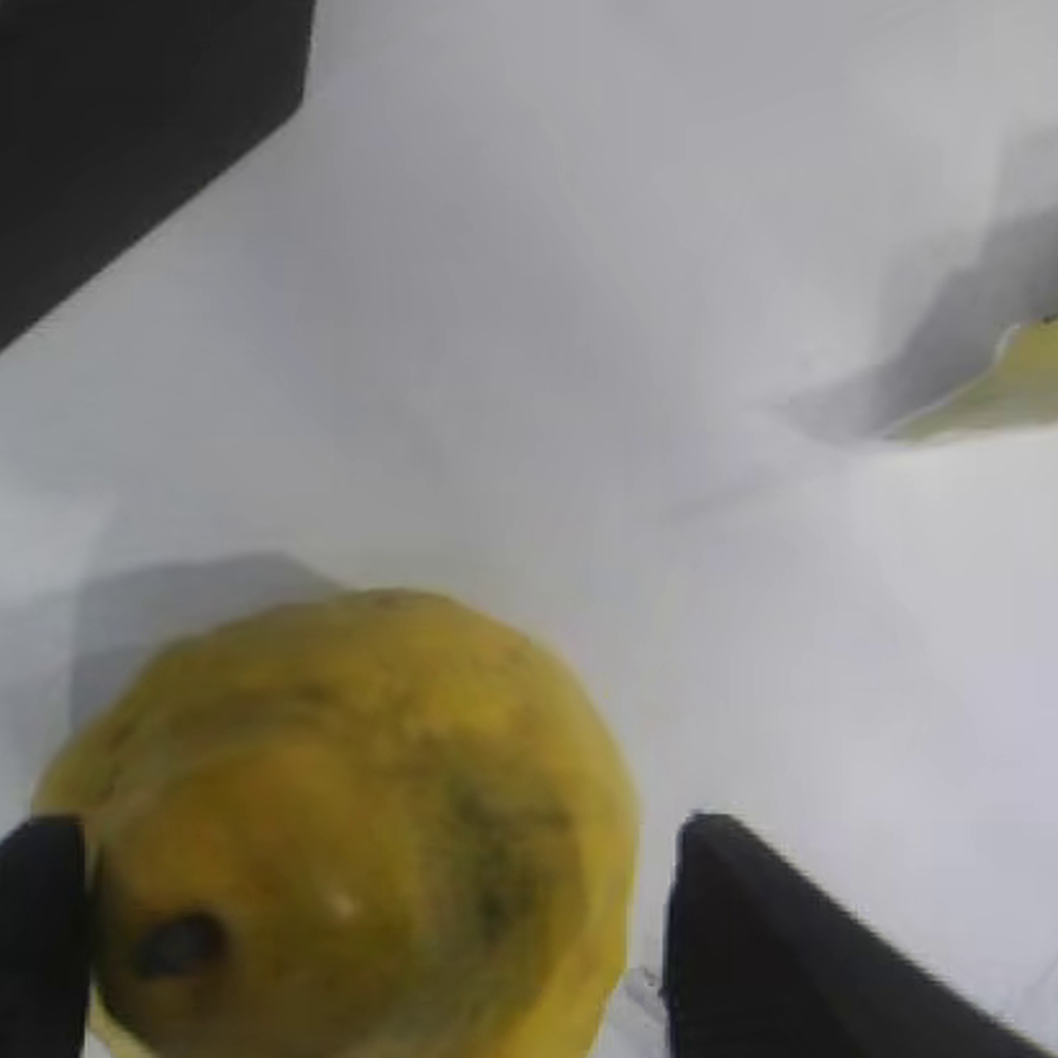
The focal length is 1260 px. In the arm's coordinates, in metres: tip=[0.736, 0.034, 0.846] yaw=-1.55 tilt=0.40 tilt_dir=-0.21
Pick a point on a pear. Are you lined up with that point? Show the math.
Pear: at (358, 871)
Spot straight below the gripper: (380, 907)
Offset right in the image: about -0.003 m
Offset up in the image: about 0.006 m
Image right, in the arm's axes = (cos(yaw), sin(yaw)) = (cos(-1.55), sin(-1.55)) = (0.021, -1.000)
Image up, in the arm's axes = (-sin(yaw), cos(yaw)) = (1.000, 0.021)
Move = offset right * image right + offset up * image up = -0.003 * (0.021, -1.000) + 0.006 * (1.000, 0.021) = (0.006, 0.003) m
New position = tip + move = (0.736, 0.034) + (0.006, 0.003) = (0.742, 0.037) m
Distance to move = sqrt(0.006^2 + 0.003^2) = 0.007 m
Lined up (within 0.02 m)? 0.007 < 0.02, so yes
